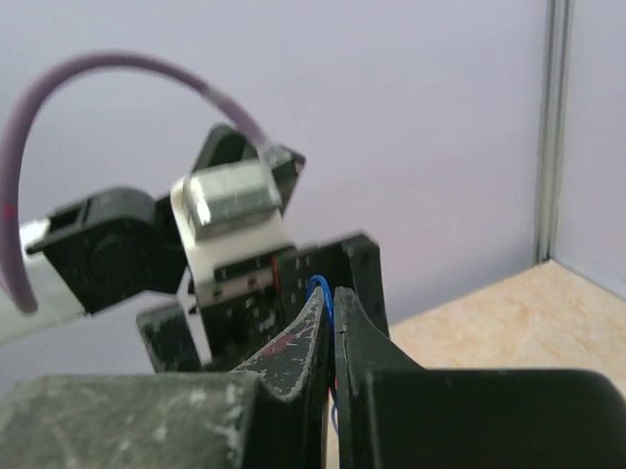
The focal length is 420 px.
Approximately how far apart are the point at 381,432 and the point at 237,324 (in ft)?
0.73

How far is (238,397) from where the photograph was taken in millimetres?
33

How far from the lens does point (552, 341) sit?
0.65 meters

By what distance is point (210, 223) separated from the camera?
206mm

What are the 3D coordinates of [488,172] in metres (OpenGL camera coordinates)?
(0.327, 0.116, -0.763)

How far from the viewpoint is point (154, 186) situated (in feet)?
1.96

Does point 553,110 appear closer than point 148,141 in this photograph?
No

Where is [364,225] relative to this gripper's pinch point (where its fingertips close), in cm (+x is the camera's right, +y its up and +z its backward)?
(8.1, 3.7, -57.5)

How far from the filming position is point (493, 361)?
64.0 cm

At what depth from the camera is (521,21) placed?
66.7 cm

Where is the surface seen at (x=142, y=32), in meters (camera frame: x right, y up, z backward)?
(-0.203, 0.241, -0.520)

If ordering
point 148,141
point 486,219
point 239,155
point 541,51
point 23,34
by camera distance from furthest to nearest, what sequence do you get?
point 486,219 → point 541,51 → point 148,141 → point 23,34 → point 239,155

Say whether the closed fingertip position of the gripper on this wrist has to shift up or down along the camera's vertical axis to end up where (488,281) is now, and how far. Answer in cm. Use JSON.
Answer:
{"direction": "down", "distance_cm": 7.9}

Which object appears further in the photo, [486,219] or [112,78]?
[486,219]

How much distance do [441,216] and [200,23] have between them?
0.50 m

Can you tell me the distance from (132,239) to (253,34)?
39.5cm

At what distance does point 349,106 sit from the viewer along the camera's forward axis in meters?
0.64

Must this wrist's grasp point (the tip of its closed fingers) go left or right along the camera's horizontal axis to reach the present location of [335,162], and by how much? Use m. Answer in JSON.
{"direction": "right", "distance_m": 0.029}

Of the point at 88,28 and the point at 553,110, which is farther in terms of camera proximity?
the point at 553,110

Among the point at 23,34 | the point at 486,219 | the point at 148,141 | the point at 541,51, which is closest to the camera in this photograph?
the point at 23,34

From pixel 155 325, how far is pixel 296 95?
474mm

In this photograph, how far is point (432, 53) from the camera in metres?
0.64

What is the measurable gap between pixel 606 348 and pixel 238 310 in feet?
2.07

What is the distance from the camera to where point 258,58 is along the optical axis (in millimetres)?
573

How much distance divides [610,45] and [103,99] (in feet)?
2.39

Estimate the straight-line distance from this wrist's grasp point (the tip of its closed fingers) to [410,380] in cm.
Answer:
11.6

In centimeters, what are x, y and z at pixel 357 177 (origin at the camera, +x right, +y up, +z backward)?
(7.3, 9.3, -68.6)
